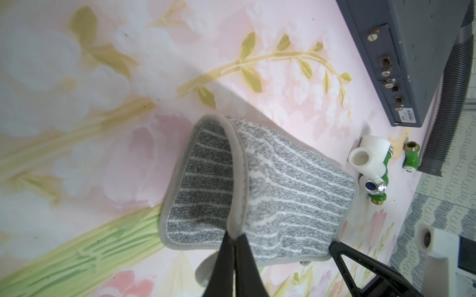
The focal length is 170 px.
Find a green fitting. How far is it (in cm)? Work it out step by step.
Location: (412, 146)
Edge pixels: (411, 172), (412, 141)
Size in pixels = √((412 - 411)² + (172 - 141)²) = 31 px
Real size ≈ 8.0 cm
Depth = focal length × real size / size in pixels = 170 × 8.0 / 31 = 43.9 cm
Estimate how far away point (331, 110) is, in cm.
23.6
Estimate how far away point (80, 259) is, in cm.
11.6
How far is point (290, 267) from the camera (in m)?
0.253
